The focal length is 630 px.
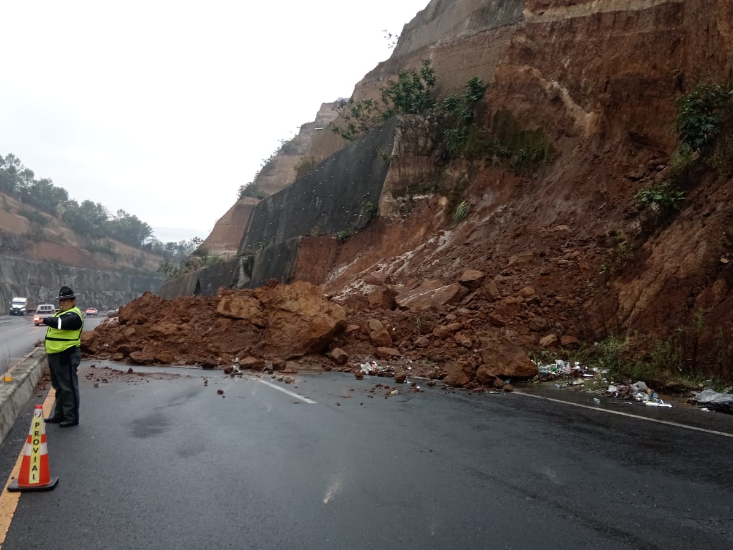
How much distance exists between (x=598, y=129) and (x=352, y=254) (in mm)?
11694

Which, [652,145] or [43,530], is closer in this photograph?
[43,530]

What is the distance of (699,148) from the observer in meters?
13.6

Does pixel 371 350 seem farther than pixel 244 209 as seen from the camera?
No

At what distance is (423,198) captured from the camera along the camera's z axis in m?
24.6

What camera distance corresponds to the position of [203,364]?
14.1 meters

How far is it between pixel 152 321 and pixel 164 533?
14.3m

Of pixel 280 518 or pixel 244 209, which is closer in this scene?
pixel 280 518

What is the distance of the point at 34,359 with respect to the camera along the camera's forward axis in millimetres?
12503

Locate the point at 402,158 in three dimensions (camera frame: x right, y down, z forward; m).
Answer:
(1.51, -4.81, 25.85)

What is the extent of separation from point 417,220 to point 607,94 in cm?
856

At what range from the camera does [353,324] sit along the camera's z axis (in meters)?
15.8

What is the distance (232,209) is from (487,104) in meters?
43.0

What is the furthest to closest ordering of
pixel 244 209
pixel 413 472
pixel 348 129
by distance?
pixel 244 209
pixel 348 129
pixel 413 472

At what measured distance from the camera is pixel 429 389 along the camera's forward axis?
10.5 meters

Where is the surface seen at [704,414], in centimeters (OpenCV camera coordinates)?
(425, 175, 781)

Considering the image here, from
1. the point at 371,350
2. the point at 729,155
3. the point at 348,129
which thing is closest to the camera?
the point at 729,155

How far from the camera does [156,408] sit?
8.64m

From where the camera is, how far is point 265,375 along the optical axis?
12615 millimetres

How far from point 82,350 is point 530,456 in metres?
14.1

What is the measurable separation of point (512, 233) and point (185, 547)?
1523cm

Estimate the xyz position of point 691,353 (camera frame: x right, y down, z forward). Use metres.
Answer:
(5.11, 1.23, 9.76)

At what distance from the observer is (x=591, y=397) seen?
9474 millimetres
